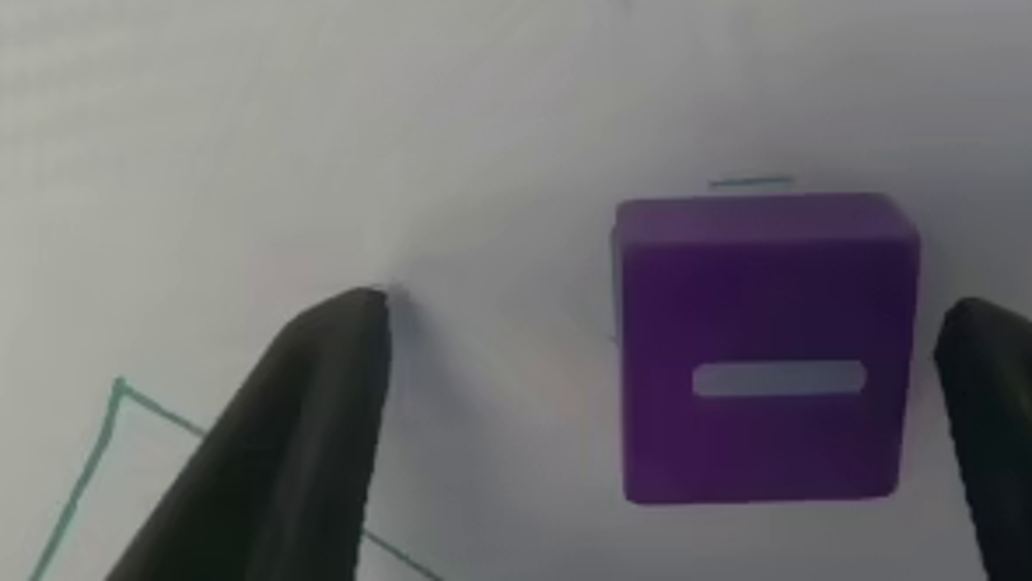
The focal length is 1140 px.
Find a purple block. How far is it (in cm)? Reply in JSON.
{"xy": [764, 281], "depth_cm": 11.1}
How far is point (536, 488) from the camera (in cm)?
13.9
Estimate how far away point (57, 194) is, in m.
0.123
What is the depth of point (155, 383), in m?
0.133
